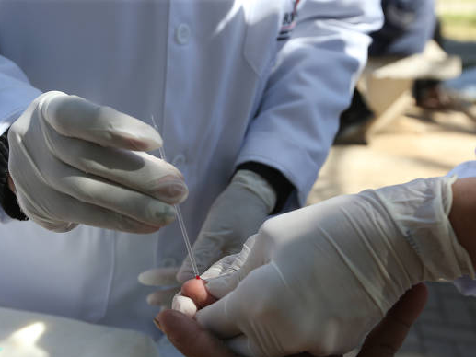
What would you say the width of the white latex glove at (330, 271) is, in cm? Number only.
9.2
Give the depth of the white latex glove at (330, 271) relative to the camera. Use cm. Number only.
51.4
